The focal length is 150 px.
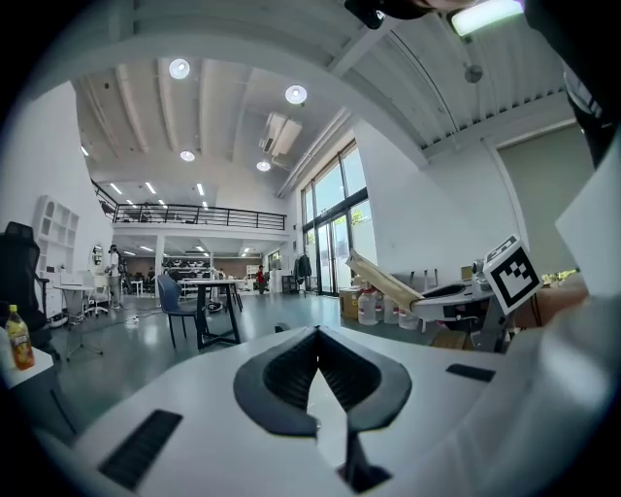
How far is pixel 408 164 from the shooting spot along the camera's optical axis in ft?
6.761

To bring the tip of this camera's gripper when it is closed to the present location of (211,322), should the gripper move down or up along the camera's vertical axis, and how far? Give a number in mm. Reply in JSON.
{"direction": "down", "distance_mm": 1121}

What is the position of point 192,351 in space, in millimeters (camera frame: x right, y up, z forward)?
(-1251, -1026, 1093)

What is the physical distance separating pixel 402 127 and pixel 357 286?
255.9cm

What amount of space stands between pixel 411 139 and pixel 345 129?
2.584 m

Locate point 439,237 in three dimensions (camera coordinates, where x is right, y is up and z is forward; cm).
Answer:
(184.1, 23.3, 176.1)

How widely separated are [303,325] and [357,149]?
173.22 inches

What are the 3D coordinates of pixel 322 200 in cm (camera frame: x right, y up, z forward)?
(32.1, 180.3, 484.2)

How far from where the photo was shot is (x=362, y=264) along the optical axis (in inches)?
10.22

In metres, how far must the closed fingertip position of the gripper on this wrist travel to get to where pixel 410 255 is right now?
2.588

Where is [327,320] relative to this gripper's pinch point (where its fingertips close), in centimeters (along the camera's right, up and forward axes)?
(22.8, -107.1, 219.6)

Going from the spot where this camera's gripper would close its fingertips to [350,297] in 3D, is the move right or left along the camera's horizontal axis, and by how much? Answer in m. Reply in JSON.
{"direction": "right", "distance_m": 0.610}

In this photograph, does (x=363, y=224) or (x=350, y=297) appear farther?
(x=363, y=224)

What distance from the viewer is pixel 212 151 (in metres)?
4.758

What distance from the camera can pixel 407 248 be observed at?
7.237ft

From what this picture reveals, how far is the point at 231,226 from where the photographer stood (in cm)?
533.4

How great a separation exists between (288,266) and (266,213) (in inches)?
102.05

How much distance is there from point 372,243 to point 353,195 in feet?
4.282

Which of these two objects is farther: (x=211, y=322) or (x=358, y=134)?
(x=358, y=134)

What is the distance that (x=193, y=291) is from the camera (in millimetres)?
4718

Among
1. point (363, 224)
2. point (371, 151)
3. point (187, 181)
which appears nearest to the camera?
point (371, 151)

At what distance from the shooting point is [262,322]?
2251 mm

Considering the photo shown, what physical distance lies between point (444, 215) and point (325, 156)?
3.864 metres

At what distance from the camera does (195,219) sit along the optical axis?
4.972 m

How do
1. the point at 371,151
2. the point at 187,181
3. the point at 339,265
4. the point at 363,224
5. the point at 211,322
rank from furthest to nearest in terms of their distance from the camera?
the point at 187,181
the point at 339,265
the point at 363,224
the point at 371,151
the point at 211,322

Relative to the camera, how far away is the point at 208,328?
4.978ft
